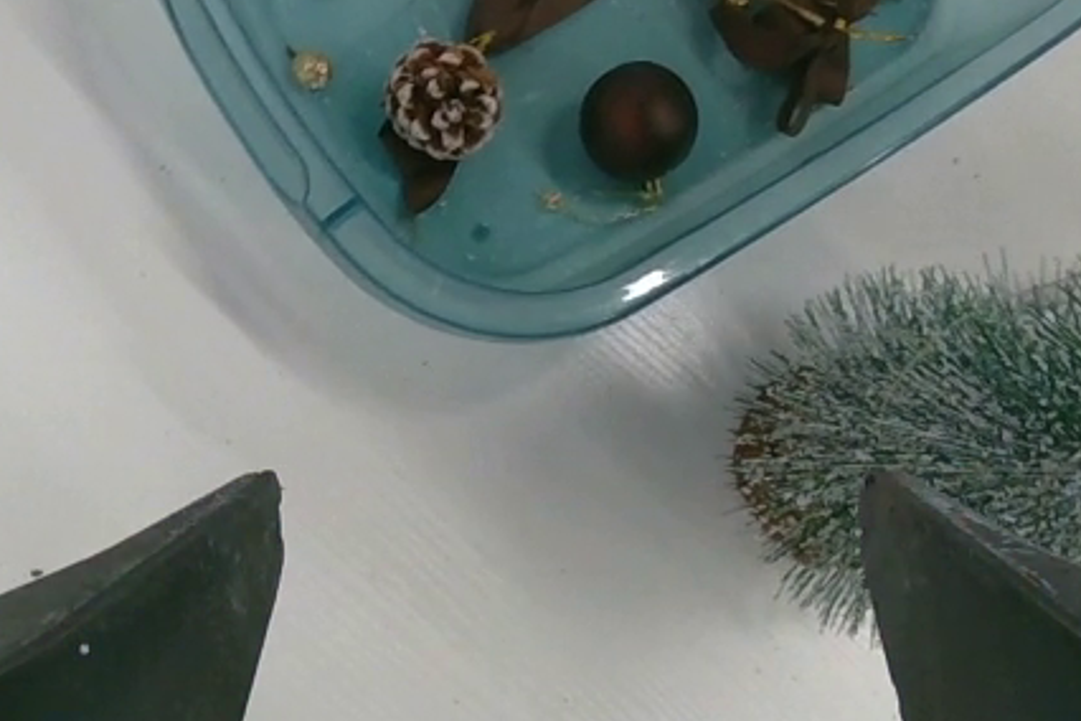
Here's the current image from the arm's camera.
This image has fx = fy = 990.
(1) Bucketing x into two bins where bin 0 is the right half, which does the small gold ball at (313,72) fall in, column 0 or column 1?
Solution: column 1
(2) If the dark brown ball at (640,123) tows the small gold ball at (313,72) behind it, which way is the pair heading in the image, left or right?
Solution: right
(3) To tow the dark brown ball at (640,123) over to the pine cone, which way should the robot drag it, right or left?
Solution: left
